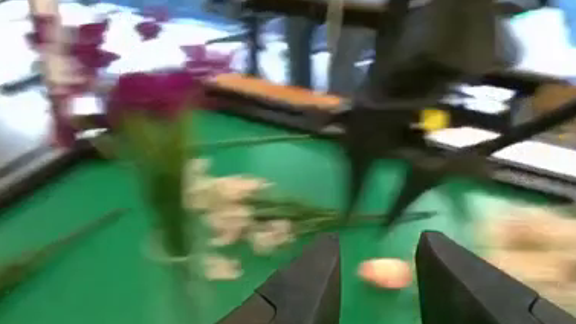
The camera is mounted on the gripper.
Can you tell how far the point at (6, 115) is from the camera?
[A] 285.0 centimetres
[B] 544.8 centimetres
[A] 285.0 centimetres
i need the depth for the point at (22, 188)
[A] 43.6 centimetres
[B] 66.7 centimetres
[B] 66.7 centimetres
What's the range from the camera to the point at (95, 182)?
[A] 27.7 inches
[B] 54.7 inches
[A] 27.7 inches
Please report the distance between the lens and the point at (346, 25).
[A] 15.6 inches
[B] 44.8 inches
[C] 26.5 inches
[B] 44.8 inches
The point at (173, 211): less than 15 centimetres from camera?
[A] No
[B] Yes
[A] No
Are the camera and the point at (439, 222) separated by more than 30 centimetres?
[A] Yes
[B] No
[A] Yes
